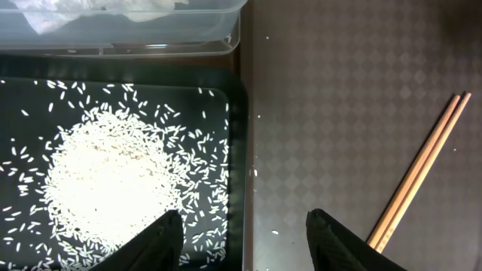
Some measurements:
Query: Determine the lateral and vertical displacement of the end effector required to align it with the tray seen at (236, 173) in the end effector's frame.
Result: Left: 0.005m / down: 0.058m.
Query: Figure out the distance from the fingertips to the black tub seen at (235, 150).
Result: ~0.132m.
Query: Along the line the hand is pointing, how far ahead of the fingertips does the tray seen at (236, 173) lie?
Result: ~0.116m.
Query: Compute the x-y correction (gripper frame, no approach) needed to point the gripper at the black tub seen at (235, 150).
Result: Left: 0.006m / down: 0.040m.
